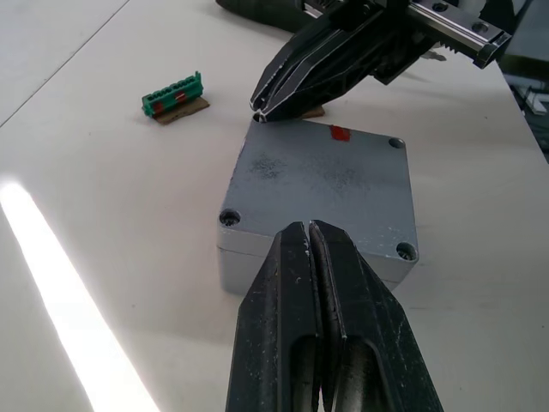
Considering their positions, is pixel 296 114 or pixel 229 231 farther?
pixel 296 114

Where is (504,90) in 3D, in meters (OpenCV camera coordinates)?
(0.212, -0.107, 0.307)

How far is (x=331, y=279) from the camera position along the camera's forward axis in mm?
66

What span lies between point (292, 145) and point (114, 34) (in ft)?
0.827

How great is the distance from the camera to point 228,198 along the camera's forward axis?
128 mm

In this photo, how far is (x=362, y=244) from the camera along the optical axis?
12.1 cm

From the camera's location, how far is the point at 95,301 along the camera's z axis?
0.151m

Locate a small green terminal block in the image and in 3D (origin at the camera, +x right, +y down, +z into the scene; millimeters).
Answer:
[174, 93], at (-70, -78, 232)

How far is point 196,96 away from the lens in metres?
0.248

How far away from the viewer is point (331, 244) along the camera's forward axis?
2.94 inches

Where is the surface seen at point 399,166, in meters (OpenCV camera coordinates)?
(0.055, -0.017, 0.149)

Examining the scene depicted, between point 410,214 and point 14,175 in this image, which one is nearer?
point 410,214

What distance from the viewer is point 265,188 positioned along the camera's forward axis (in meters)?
0.133

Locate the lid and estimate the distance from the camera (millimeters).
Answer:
[330, 184], 139 millimeters

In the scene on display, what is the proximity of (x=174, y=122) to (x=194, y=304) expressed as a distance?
13.6cm

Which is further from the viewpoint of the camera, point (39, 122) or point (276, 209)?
point (39, 122)

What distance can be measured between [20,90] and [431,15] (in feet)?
0.899

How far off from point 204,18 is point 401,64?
244mm

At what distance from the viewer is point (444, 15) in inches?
5.60
